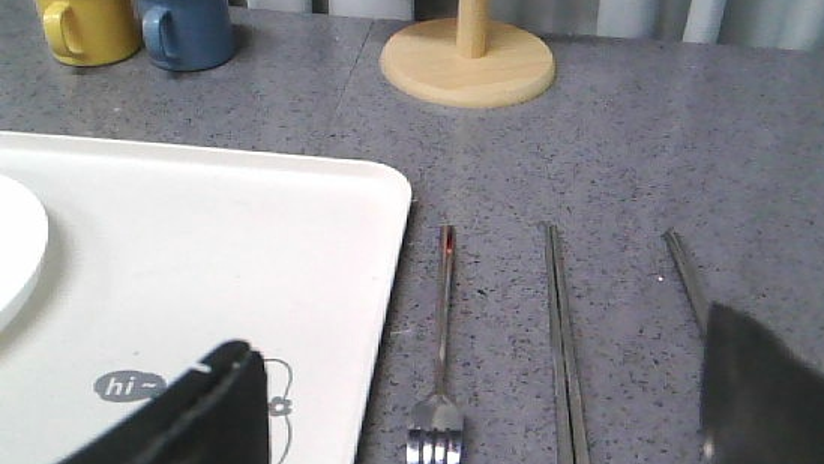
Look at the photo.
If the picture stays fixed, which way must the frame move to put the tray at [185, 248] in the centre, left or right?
left
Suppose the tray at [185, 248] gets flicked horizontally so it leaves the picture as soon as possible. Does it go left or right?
left
